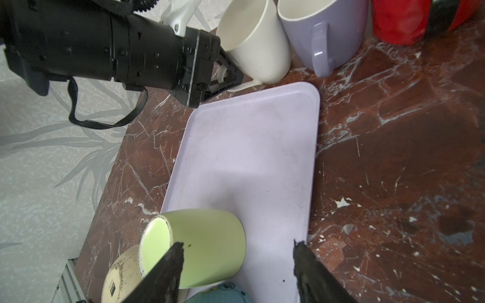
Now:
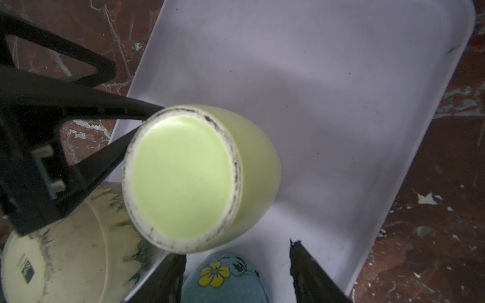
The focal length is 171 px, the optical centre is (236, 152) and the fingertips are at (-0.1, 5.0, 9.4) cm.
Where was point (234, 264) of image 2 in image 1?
[224, 285]
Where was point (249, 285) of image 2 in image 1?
[232, 296]
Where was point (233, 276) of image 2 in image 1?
[220, 289]
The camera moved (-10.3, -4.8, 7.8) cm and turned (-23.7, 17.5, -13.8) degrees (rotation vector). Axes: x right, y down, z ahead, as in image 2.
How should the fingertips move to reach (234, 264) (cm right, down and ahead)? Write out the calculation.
In image 1: (224, 285)
Lens distortion: small
Corrected for the turn = (224, 285) rotated by (23.7, -17.5, 13.8) degrees = (155, 190)
Disparity in x = 155 - 234 = -79 px
Pixels from centre = 155 - 236 = -81 px
Depth = (focal length * move right - pixels from centre * move ahead) / disparity = (171 * (-10.3) - (-81) * 7.8) / (-79) = (-1761.3 - (-631.8)) / (-79) = -1129.5 / (-79) = 14.3 cm
Right of the camera: about -0.2 cm
Down from the camera: about 8.8 cm
From the fingertips = (right, down, depth) - fingertips = (-0.2, 8.8, 14.3) - (-0.1, 5.0, 9.4) = (-0.1, 3.8, 4.9) cm
Would closing now pinch that exact spot? no
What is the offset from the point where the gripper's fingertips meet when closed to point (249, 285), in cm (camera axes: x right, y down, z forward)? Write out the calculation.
In image 1: (232, 296)
Lens distortion: small
Corrected for the turn = (232, 296) rotated by (23.7, -17.5, 13.8) degrees = (162, 199)
Disparity in x = 162 - 249 = -87 px
Pixels from centre = 162 - 236 = -74 px
Depth = (focal length * move right - pixels from centre * move ahead) / disparity = (171 * (-10.3) - (-74) * 7.8) / (-87) = (-1761.3 - (-577.2)) / (-87) = -1184.1 / (-87) = 13.6 cm
Right of the camera: about 1.1 cm
Down from the camera: about 9.9 cm
From the fingertips = (right, down, depth) - fingertips = (1.1, 9.9, 13.6) - (-0.1, 5.0, 9.4) = (1.2, 4.9, 4.2) cm
Would closing now pinch that exact spot? no
